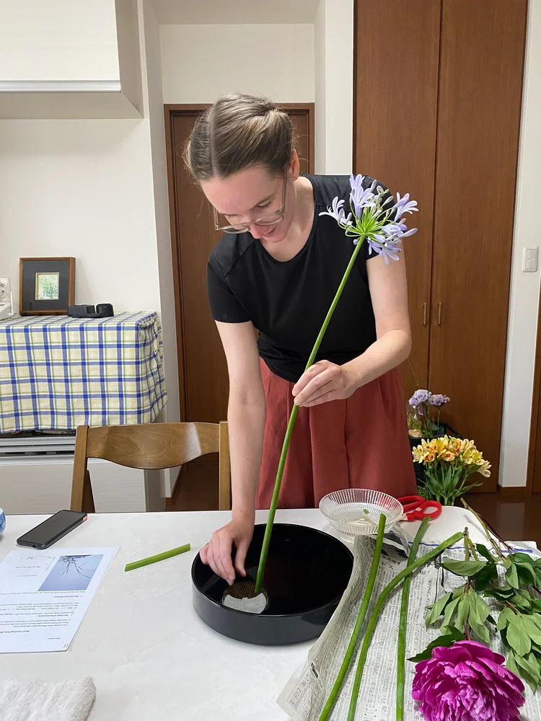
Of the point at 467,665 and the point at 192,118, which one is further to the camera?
the point at 192,118

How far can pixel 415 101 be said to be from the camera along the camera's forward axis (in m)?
2.61

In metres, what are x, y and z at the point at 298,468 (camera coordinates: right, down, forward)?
(0.07, 0.25, 1.27)

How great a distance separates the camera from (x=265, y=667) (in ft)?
2.30

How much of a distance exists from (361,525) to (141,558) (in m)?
0.39

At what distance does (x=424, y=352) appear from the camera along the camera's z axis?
112 inches

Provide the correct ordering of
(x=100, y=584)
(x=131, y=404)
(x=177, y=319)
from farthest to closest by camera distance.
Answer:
1. (x=177, y=319)
2. (x=131, y=404)
3. (x=100, y=584)

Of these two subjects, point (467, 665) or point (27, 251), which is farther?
point (27, 251)

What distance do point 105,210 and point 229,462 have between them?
1844 mm

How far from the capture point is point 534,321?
279 centimetres

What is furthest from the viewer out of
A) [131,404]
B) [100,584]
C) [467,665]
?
[131,404]

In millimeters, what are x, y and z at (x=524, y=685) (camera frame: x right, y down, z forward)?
(293, 374, 629)

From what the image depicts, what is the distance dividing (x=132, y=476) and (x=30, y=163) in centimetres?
161

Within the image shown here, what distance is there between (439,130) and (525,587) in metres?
2.40

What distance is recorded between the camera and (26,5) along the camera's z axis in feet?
6.95

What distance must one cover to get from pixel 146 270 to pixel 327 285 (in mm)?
1834

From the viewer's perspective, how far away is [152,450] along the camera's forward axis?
143cm

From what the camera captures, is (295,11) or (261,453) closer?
(261,453)

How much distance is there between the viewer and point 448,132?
2641 mm

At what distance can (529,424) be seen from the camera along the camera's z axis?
2.88 m

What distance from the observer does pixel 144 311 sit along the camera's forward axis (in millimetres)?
2756

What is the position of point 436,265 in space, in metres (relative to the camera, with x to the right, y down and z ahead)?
(0.84, -0.48, 2.76)

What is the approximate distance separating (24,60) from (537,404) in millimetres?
2850
